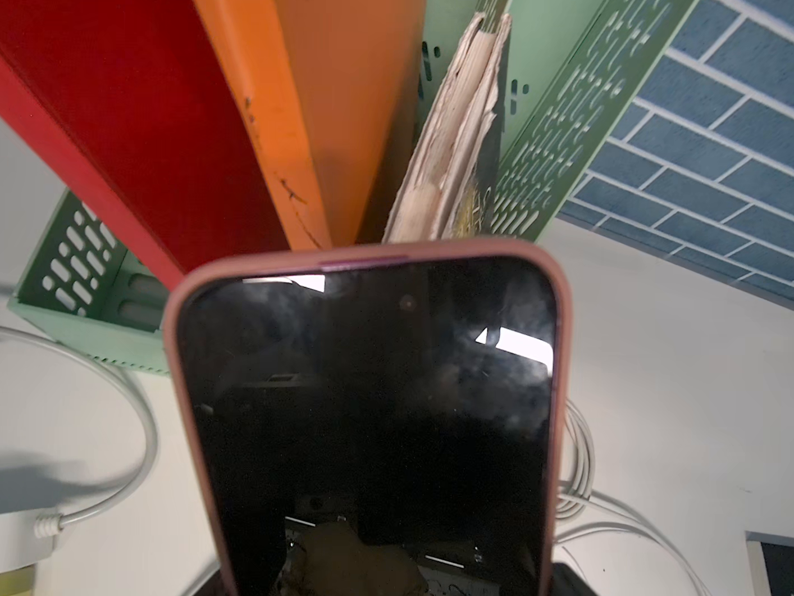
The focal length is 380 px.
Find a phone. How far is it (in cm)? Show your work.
Location: (368, 368)
Edges: (192, 454), (559, 454)
Size in pixels = 559 − 192 = 367 px
Physical size ≈ 7.1 cm
Distance from the camera = focal length × physical size ÷ size in pixels = 380 × 7.1 ÷ 367 = 7.4 cm
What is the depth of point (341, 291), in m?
0.066
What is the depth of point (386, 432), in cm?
7.4
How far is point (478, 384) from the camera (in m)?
0.070
